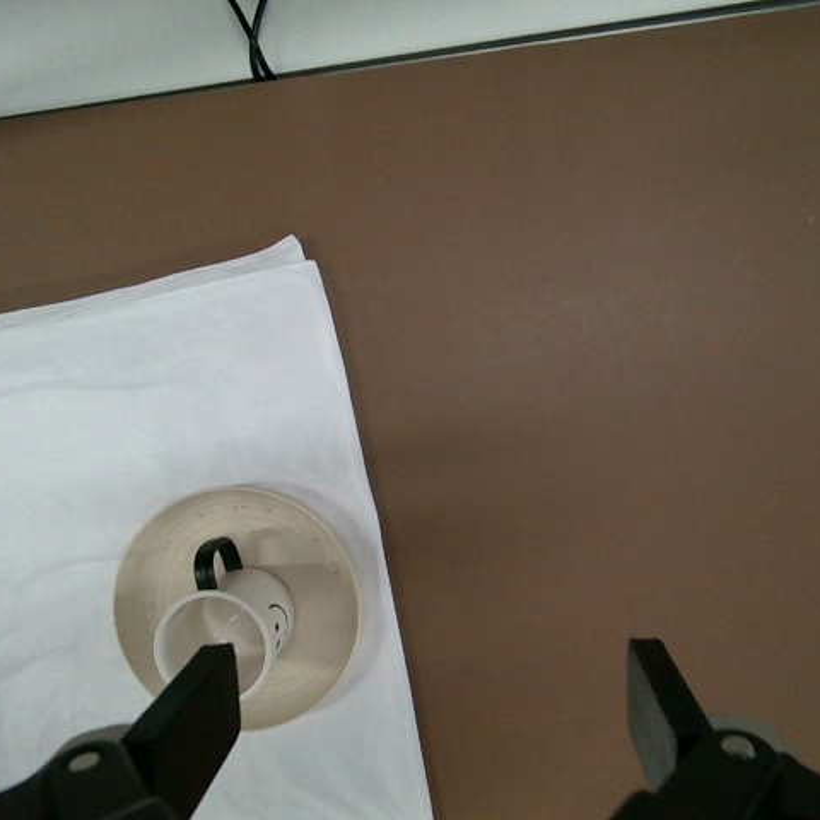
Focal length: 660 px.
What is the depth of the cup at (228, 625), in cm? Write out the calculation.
Physical size ~ 9.5 cm
Edges: (179, 599), (278, 653)
Size in pixels = sqrt((278 - 179)**2 + (653 - 599)**2) = 113 px
Depth = focal length * physical size / size in pixels = 660 * 9.5 / 113 = 55.5 cm
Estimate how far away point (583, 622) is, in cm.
61.6
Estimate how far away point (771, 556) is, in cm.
60.8
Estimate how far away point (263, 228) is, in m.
0.606
